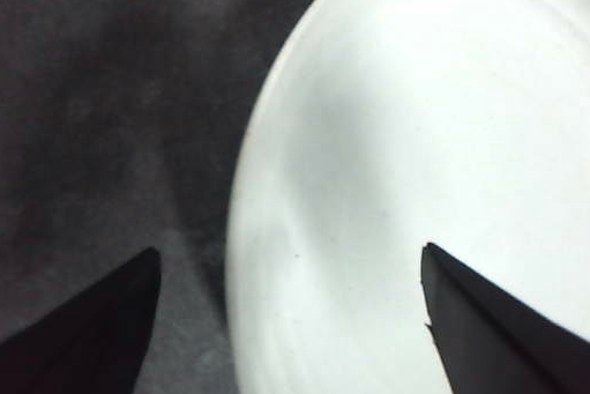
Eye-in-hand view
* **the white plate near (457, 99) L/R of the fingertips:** right
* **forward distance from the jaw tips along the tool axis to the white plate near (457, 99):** 77 millimetres
